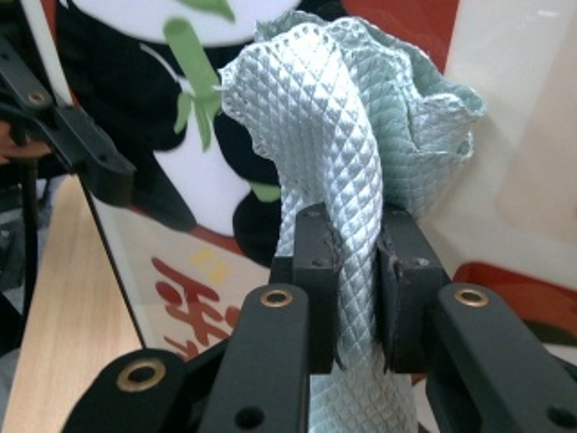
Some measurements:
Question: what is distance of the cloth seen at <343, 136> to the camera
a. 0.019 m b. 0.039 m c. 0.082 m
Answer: c

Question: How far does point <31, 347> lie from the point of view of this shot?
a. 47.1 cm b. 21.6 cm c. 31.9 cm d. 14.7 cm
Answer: c

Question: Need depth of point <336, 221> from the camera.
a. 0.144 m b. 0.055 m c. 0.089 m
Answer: c

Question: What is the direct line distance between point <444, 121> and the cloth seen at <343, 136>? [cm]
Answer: 2.0 cm

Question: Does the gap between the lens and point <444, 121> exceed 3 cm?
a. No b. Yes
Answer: b

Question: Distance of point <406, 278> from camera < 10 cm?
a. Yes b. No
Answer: a

